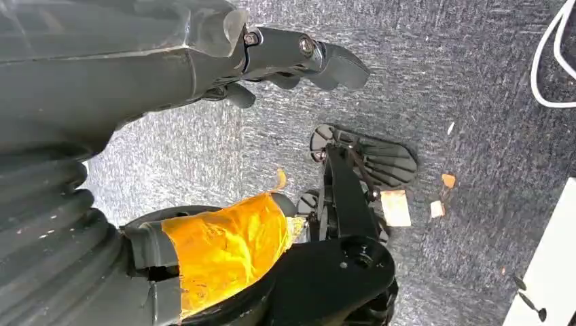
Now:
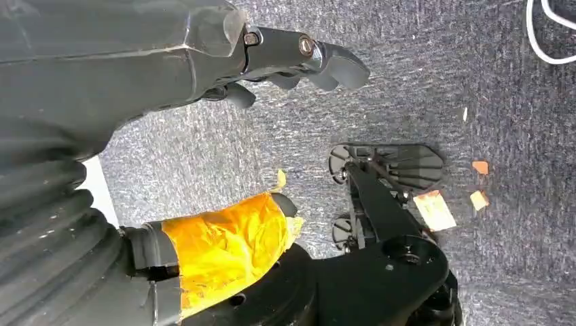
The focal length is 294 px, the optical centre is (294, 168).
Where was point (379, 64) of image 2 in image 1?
[385, 56]
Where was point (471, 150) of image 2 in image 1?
[444, 162]
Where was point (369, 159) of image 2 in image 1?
[349, 147]
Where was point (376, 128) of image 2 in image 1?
[365, 117]
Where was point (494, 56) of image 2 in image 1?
[495, 80]
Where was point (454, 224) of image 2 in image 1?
[409, 224]
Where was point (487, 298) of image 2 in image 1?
[416, 292]
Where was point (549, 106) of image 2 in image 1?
[525, 142]
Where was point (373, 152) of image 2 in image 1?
[355, 140]
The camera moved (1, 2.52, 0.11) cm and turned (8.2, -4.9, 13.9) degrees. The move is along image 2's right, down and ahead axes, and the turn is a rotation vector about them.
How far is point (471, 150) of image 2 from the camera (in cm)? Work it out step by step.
Same point in image 1: (444, 162)
Lens distortion: small
With the camera's turn undone = (444, 162) rotated by (-8.2, 4.9, -13.9) degrees = (476, 164)
Parallax in y = 164 − 150 = 14 px
Pixels from centre = 164 − 168 = -4 px
Depth = (focal length × move down − pixels from centre × move ahead) ÷ parallax = (294 × 2.52 − (-4) × 0.11) ÷ 14 = (740.88 − (-0.44)) ÷ 14 = 741.32 ÷ 14 = 53.0 cm
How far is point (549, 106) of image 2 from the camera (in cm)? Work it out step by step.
Same point in image 1: (525, 142)
Lens distortion: small
With the camera's turn undone = (525, 142) rotated by (-8.2, 4.9, -13.9) degrees = (555, 122)
Parallax in y = 122 − 106 = 16 px
Pixels from centre = 122 − 168 = -46 px
Depth = (focal length × move down − pixels from centre × move ahead) ÷ parallax = (294 × 2.52 − (-46) × 0.11) ÷ 16 = (740.88 − (-5.06)) ÷ 16 = 745.94 ÷ 16 = 46.6 cm
